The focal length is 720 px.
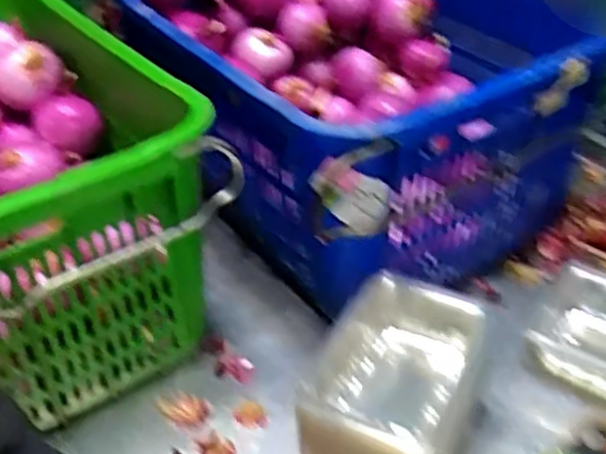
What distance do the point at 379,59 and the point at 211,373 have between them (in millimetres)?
491

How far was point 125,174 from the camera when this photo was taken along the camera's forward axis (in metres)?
0.588

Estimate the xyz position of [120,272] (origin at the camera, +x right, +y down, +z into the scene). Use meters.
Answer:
(-0.165, 0.041, 0.663)

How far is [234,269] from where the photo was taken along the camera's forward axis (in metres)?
0.896

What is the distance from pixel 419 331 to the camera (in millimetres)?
710

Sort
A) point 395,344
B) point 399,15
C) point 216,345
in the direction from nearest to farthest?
point 395,344, point 216,345, point 399,15

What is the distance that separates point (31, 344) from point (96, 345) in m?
0.069

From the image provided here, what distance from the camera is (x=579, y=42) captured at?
0.720m

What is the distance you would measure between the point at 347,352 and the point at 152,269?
201 millimetres

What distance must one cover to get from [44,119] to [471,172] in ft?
1.585

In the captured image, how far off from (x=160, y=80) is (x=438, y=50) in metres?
0.417

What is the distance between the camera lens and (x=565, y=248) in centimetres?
87.2

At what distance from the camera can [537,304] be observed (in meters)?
0.839

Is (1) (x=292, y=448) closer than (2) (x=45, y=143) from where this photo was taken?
Yes

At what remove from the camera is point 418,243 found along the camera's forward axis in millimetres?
761

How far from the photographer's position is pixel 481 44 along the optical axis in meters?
0.909

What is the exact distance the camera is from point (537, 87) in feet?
2.315

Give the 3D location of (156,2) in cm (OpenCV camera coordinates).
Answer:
(-18.2, -28.0, 89.2)

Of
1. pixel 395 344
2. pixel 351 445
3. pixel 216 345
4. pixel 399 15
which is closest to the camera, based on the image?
pixel 351 445

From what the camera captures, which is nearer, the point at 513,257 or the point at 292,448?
the point at 292,448

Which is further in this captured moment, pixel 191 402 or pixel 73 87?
pixel 73 87

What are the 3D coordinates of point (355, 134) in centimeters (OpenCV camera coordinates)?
(4.5, -7.9, 60.8)

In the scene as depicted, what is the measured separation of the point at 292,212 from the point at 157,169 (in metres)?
0.195
